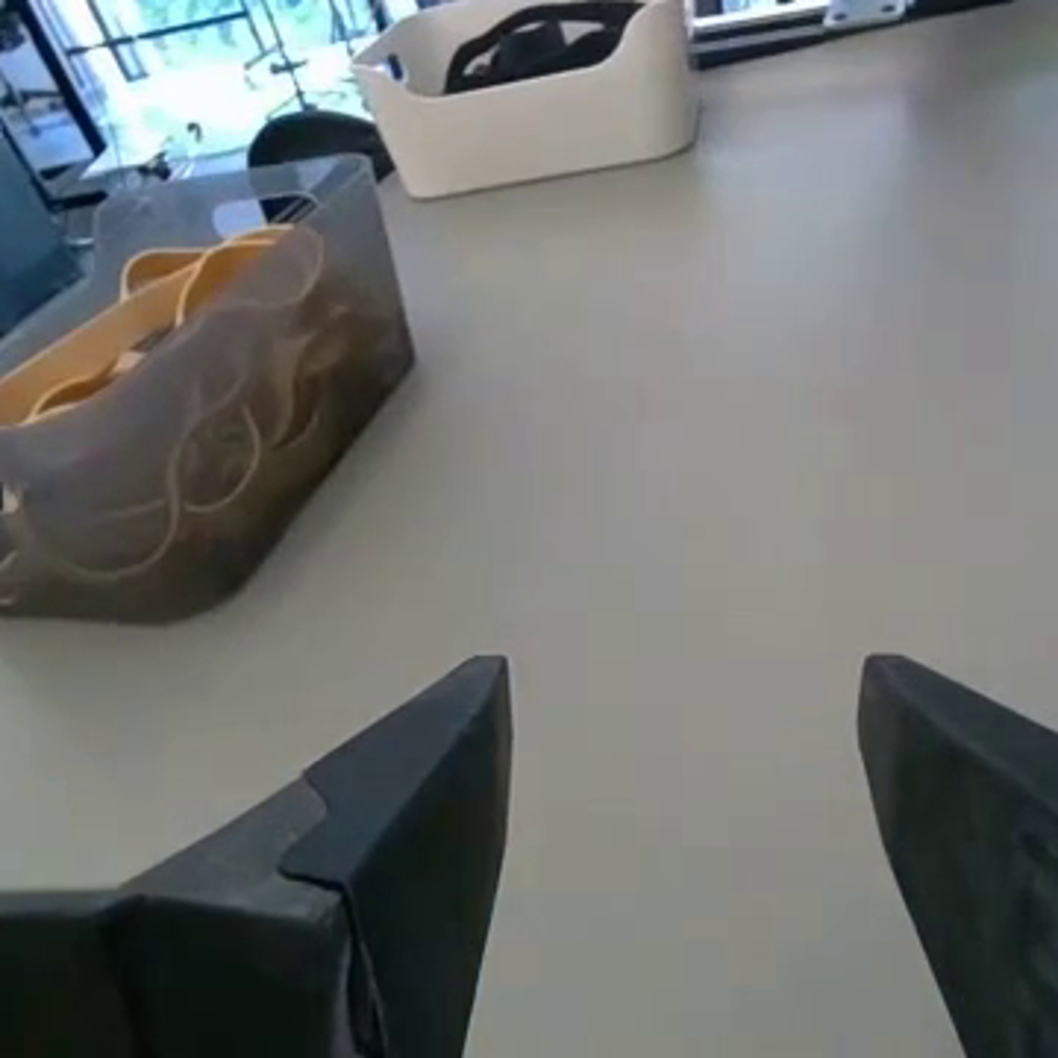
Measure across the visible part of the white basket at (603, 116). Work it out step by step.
Real size ≈ 18.0 cm
Edge pixels: (374, 113), (689, 56)
Apparent size = √((689 − 374)² + (113 − 56)²) = 320 px
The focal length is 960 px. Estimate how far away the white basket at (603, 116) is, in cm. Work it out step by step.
Depth = focal length × real size ÷ apparent size = 960 × 18.0 ÷ 320 = 54.0 cm
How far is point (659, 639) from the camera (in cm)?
25.4
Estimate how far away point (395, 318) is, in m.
0.398
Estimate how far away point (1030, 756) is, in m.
0.078
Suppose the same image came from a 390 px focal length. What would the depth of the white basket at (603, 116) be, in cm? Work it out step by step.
Depth = focal length × real size ÷ apparent size = 390 × 18.0 ÷ 320 = 21.9 cm
